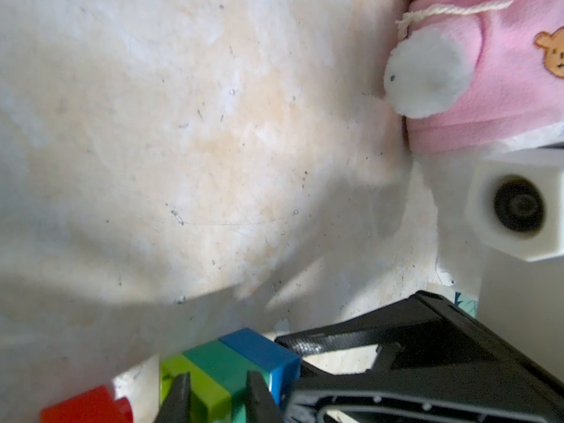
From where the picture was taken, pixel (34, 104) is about 6 centimeters away.
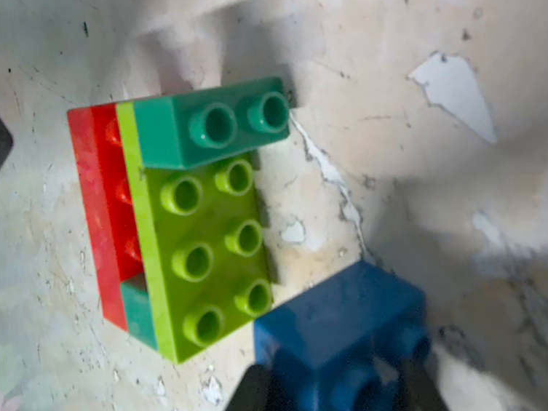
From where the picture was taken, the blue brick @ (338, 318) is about 10 centimeters away.
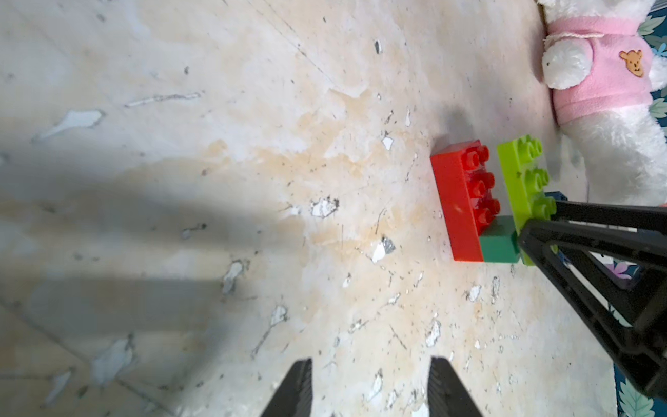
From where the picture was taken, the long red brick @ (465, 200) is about 19 centimeters away.
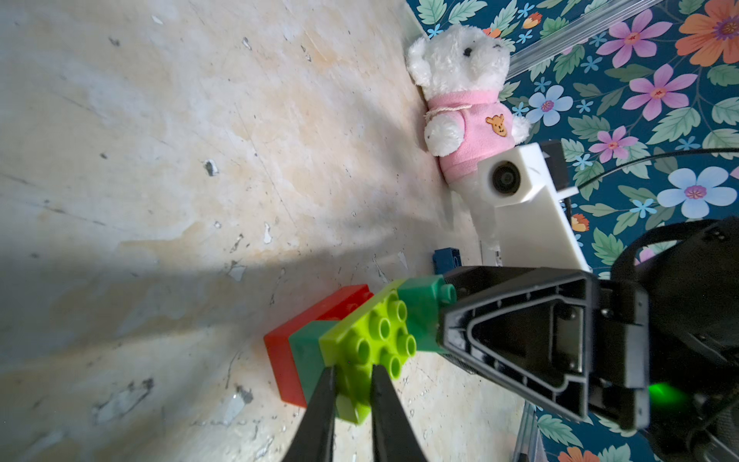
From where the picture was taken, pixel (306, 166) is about 16 centimeters away.
